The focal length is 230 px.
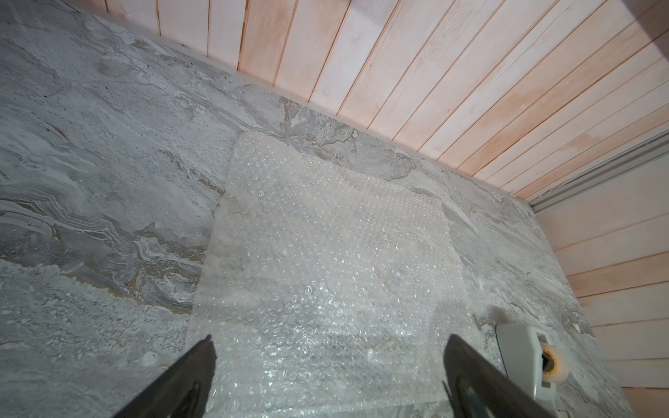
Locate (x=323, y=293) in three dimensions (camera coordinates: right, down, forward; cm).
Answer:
(-0.7, 8.8, 27.3)

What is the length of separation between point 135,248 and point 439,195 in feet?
1.61

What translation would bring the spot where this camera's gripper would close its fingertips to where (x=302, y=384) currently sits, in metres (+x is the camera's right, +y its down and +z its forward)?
(-0.026, 0.103, 0.129)

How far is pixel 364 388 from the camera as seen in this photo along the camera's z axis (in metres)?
0.25

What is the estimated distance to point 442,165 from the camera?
21.37 inches

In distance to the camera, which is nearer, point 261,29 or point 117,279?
point 117,279

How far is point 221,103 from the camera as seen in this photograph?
337mm

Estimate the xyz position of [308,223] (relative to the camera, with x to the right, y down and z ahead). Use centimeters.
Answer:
(-2.7, 1.4, 30.8)

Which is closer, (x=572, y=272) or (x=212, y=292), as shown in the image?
(x=212, y=292)

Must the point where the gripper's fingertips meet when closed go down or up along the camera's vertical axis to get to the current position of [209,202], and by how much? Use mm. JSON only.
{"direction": "up", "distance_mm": 62}

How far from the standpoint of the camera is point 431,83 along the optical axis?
439 mm

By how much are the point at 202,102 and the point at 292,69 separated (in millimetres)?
170

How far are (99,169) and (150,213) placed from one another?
6.3 centimetres

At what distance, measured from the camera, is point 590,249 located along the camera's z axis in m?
0.60

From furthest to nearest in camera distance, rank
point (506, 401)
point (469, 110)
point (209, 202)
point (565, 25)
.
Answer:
point (469, 110) > point (565, 25) > point (209, 202) > point (506, 401)

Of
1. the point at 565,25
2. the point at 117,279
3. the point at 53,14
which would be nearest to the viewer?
the point at 117,279

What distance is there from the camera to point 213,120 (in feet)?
1.04

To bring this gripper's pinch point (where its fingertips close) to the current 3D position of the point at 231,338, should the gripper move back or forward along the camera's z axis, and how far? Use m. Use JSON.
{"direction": "forward", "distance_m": 0.121}

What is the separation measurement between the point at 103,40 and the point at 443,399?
0.60 meters

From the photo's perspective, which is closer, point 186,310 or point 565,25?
point 186,310

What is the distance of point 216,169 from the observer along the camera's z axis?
28.6 cm

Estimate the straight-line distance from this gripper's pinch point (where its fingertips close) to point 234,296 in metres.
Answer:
0.17

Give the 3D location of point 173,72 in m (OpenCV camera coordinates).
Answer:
(-0.216, -0.183, 0.326)

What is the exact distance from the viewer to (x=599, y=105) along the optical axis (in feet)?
1.56

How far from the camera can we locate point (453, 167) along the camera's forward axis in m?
0.60

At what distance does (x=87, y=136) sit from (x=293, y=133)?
0.24 m

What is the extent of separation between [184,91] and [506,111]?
23.22 inches
